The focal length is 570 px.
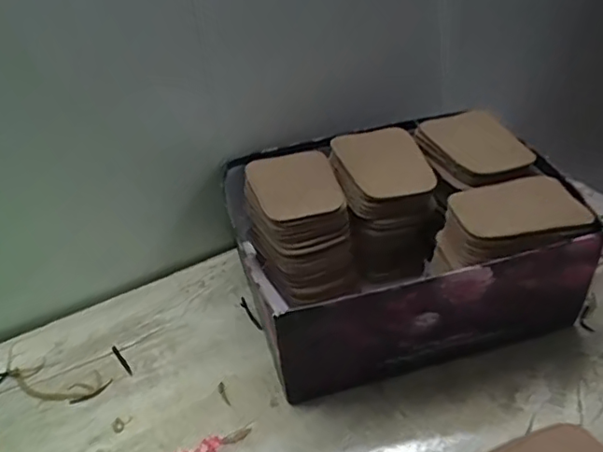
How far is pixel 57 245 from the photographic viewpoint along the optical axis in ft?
2.53

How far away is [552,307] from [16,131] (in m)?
0.66

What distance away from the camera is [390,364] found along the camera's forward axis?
538 mm

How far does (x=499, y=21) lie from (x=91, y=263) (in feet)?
1.92

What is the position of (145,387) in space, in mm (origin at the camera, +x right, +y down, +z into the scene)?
(-151, 156, 556)

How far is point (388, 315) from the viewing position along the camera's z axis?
1.568 ft

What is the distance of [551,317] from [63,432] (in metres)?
0.47

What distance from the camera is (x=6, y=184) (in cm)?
75.4

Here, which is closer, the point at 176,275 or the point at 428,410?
the point at 428,410

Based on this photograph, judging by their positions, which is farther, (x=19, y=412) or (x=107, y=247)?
(x=107, y=247)

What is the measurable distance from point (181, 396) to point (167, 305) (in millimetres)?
126

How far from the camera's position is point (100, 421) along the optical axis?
52.9 centimetres

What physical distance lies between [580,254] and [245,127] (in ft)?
1.19

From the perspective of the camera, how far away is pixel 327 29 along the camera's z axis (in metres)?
0.84

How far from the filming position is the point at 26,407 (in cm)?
54.9

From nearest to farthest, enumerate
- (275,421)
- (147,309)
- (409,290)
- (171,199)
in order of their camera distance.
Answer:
1. (409,290)
2. (275,421)
3. (147,309)
4. (171,199)

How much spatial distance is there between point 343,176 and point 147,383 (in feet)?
0.94

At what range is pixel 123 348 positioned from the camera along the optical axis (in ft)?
1.96

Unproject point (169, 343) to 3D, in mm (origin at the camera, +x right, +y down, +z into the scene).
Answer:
(-136, 121, 594)

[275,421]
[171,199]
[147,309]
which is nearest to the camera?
[275,421]

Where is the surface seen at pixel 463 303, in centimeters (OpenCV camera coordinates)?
(14.3, 6.9, 50.7)

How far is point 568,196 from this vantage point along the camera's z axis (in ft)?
1.80

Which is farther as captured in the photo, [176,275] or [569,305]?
[176,275]
